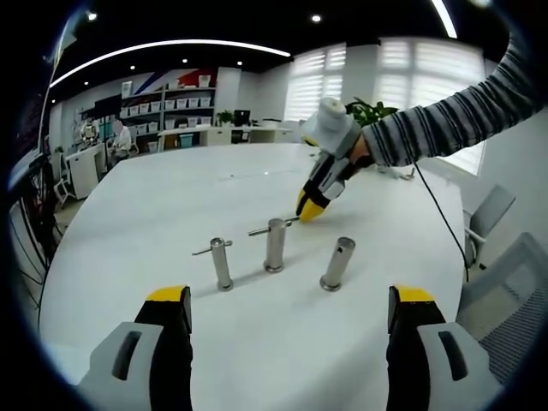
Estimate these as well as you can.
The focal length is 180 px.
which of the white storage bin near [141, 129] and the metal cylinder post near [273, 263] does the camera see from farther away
The white storage bin
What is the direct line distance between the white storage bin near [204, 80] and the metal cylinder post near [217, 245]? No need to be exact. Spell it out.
Five thousand four hundred seventy-three millimetres
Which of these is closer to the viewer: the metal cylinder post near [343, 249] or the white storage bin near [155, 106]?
The metal cylinder post
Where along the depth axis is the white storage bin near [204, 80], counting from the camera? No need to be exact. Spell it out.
Three thousand six hundred eighty-five millimetres
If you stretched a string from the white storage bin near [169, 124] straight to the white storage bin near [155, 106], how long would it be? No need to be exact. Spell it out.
Seven hundred nineteen millimetres
